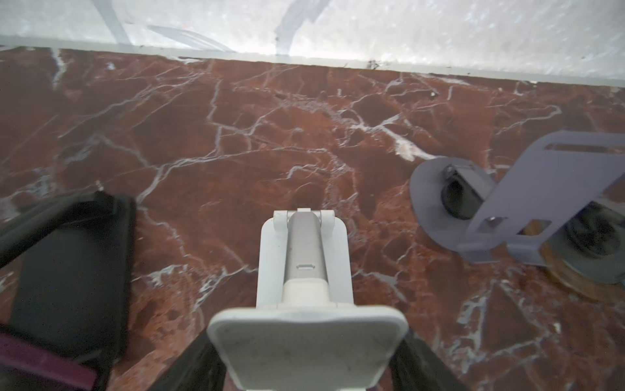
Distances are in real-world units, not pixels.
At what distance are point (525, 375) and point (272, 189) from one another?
219 mm

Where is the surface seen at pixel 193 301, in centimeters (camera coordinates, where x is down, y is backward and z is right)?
(7.0, -15.9, -8.0)

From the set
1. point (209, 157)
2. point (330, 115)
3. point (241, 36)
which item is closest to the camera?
point (209, 157)

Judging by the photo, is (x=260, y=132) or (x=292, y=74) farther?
(x=292, y=74)

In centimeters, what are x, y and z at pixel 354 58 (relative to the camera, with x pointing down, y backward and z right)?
(-16.7, -28.3, 6.5)

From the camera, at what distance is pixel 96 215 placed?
170mm

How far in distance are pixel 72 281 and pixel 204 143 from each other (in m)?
0.137

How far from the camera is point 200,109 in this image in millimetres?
225

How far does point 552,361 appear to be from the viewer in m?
0.152

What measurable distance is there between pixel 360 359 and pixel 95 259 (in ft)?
0.635

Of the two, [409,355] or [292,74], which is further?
[292,74]

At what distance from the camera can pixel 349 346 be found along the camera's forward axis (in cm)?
7.7

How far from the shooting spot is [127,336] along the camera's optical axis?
0.488 ft

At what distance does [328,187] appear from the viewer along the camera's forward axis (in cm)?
19.6

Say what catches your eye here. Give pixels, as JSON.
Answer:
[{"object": "white stand", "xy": [304, 257]}]

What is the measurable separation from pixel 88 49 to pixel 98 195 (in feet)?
0.684

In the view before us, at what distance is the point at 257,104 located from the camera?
23.0cm

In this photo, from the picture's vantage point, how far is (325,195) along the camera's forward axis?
193mm
